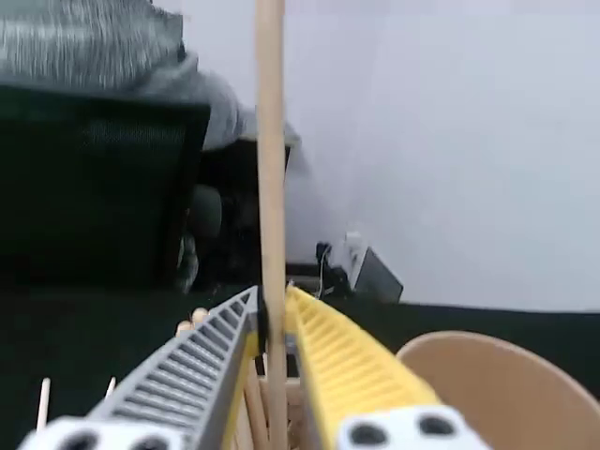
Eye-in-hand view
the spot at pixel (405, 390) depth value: 8.4 cm.
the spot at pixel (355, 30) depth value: 148.5 cm.
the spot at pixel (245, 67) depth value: 159.6 cm.
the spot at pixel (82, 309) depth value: 44.0 cm.
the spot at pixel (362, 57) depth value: 150.7 cm.
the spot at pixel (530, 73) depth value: 84.2 cm.
